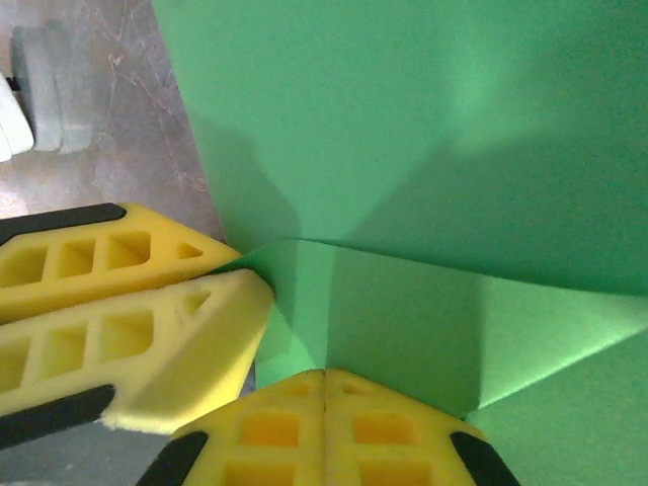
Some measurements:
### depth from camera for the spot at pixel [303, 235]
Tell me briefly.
The spot at pixel [303, 235] has a depth from the camera of 8.3 centimeters.

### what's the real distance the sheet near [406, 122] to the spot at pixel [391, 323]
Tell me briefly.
The sheet near [406, 122] and the spot at pixel [391, 323] are 3.5 centimeters apart.

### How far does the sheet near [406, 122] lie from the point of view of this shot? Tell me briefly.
The distance between the lens and the sheet near [406, 122] is 5.7 centimeters.

